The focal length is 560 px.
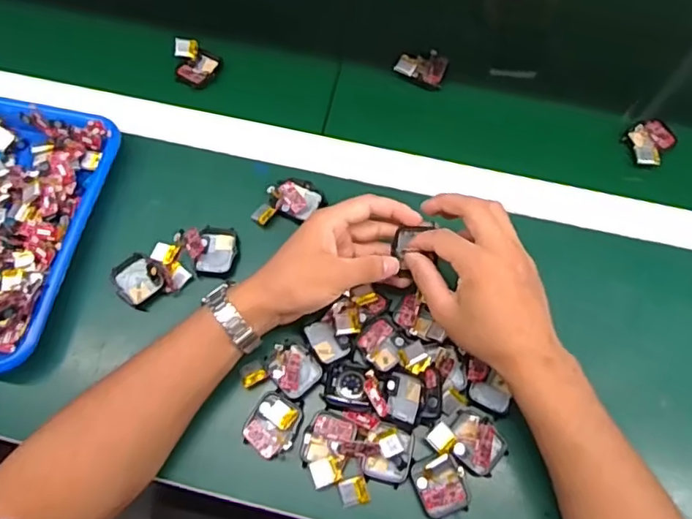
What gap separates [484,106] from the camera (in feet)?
1.919

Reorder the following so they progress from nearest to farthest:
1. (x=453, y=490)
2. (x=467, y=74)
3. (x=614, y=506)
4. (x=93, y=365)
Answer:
(x=614, y=506) → (x=453, y=490) → (x=93, y=365) → (x=467, y=74)

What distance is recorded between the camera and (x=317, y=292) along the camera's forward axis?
421mm

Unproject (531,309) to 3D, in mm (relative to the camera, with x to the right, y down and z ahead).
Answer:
(131, 35, 398)

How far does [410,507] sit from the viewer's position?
0.428 m

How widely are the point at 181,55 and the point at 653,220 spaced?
0.493 m

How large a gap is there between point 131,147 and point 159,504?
40.4 cm

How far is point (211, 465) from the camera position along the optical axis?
1.433ft

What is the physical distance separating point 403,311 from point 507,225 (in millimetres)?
118

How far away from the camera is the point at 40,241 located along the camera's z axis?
1.592 feet

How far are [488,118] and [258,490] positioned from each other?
0.420 meters

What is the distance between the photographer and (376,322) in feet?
1.569

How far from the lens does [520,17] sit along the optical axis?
45.47 inches

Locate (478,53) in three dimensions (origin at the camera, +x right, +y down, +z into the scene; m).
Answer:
(0.272, -0.421, 1.149)

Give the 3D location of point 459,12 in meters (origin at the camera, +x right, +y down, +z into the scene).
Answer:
(0.227, -0.496, 1.130)

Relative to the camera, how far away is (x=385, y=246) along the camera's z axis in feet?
1.559

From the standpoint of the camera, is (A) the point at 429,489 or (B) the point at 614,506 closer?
(B) the point at 614,506

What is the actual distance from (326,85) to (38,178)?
28.8 cm

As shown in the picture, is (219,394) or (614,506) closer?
(614,506)

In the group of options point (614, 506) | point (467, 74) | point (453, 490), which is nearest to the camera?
point (614, 506)

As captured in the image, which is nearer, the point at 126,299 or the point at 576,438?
the point at 576,438

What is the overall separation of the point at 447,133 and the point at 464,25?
653 millimetres

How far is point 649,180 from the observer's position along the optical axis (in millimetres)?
546
